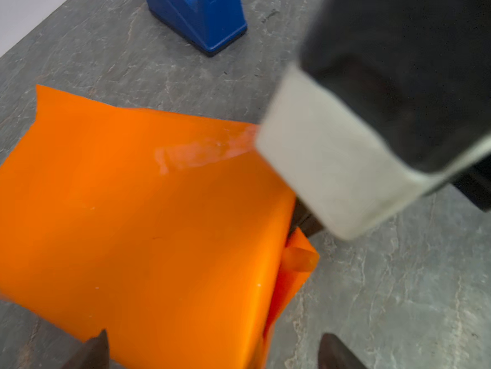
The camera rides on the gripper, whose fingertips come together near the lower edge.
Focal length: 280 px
Distance from the jaw tips to the blue tape dispenser at column 192, row 3 along the approach axis? Give it in cm. Reply in plain English.
Along where the gripper points, the separation between its tips and the blue tape dispenser at column 192, row 3 is 31 cm.
In the left-right direction, how far is the blue tape dispenser at column 192, row 3 from the fingers? Give it in cm. Reply in plain English.
The arm's lateral step to align the jaws with the blue tape dispenser at column 192, row 3 is 1 cm to the left.
